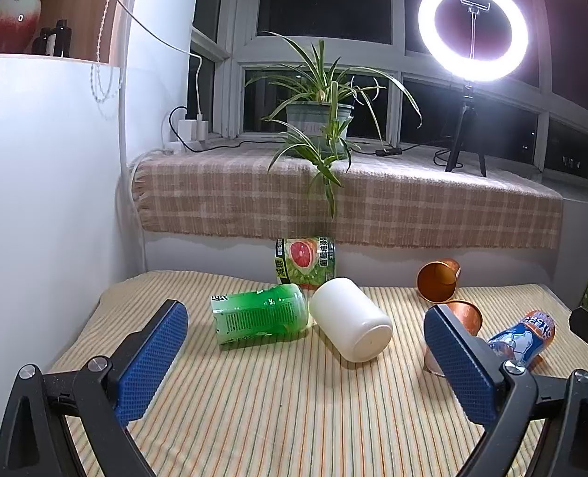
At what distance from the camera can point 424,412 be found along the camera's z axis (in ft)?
0.80

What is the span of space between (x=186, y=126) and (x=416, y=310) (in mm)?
635

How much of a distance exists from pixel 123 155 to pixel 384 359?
561 mm

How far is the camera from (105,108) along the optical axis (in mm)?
395

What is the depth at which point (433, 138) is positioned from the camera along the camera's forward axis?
1.14 metres

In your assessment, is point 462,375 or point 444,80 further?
point 444,80

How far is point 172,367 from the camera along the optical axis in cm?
29.4

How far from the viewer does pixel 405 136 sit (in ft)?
3.74

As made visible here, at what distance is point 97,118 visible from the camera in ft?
1.25

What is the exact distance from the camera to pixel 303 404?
26.6 centimetres

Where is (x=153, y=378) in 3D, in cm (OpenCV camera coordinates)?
(-4.6, 4.7, 7.9)

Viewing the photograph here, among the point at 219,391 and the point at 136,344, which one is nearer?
the point at 136,344

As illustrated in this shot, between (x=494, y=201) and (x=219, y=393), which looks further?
(x=494, y=201)

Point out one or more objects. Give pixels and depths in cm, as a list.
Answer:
- striped tablecloth (303, 432): 23.3 cm
- white cup (351, 318): 31.2 cm
- green bottle (261, 314): 33.8 cm

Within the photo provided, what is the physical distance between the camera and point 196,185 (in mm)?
481

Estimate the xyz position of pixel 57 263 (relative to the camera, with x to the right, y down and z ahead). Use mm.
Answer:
(-360, 44, 328)

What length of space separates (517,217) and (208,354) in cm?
60.6

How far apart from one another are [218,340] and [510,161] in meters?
1.53
